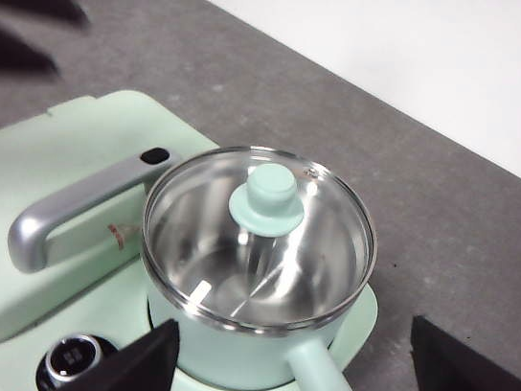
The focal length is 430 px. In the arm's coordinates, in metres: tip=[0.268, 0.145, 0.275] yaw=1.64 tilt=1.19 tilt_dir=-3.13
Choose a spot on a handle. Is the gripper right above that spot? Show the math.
Handle: at (29, 232)
Where the gripper would land: below the picture
Offset right in the picture ≈ -0.159 m
Offset up in the picture ≈ 0.135 m
Picture right, in the arm's axes = (cos(yaw), sin(yaw)) = (cos(1.64), sin(1.64)) = (-0.069, 0.998)
Picture up, in the arm's axes = (-sin(yaw), cos(yaw)) = (-0.998, -0.069)
Move = offset right * picture right + offset up * picture up = -0.159 * (-0.069, 0.998) + 0.135 * (-0.998, -0.069) = (-0.124, -0.168) m
New position = tip + move = (0.268, 0.145) + (-0.124, -0.168) = (0.144, -0.023) m
Length of the move = sqrt((-0.124)^2 + (-0.168)^2) = 0.209 m
Lined up (within 0.02 m)? 0.209 >= 0.02, so no
